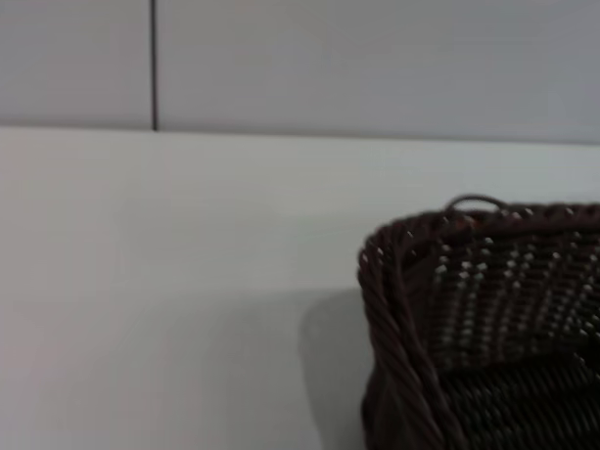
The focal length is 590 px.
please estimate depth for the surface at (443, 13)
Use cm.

46.3

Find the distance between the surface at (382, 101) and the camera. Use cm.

51.4

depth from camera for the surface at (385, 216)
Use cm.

46.0

